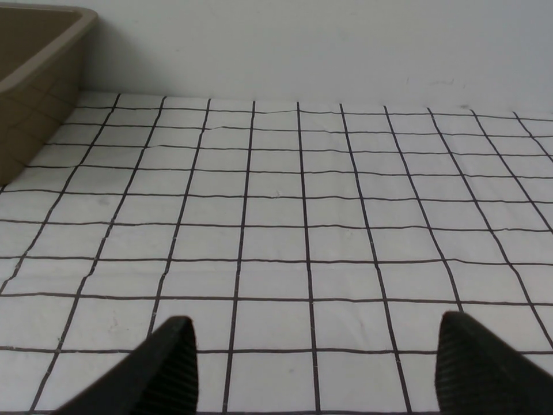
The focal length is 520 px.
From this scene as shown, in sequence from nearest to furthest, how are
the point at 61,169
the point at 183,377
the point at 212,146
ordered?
the point at 183,377 → the point at 61,169 → the point at 212,146

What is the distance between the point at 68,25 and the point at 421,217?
38.5 cm

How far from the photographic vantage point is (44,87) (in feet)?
1.490

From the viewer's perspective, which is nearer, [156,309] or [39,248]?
[156,309]

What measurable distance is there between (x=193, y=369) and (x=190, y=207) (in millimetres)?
306

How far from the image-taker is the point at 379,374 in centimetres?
28.7

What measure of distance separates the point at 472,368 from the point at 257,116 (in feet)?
1.533

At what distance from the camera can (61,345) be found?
30.1cm

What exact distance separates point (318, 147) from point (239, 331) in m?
0.234

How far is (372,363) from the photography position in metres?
0.293

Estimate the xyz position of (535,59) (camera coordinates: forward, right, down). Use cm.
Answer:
(53.0, 26.6, -15.2)

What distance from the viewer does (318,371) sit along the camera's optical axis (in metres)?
0.288

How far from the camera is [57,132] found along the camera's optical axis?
1.653 feet

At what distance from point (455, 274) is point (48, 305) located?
263mm

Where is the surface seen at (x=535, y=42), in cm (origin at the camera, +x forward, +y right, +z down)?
(52.0, 26.1, -16.6)

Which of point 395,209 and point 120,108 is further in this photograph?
point 120,108

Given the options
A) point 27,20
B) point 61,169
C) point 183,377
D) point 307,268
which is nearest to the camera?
point 183,377

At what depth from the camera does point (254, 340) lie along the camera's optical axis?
305mm

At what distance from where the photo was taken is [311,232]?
0.390m

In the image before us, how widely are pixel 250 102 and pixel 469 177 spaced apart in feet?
0.800

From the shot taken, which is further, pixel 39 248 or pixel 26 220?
pixel 26 220

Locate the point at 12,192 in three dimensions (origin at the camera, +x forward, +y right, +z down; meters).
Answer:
(0.425, -0.207, -0.012)

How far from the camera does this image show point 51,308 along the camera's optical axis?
12.74 inches
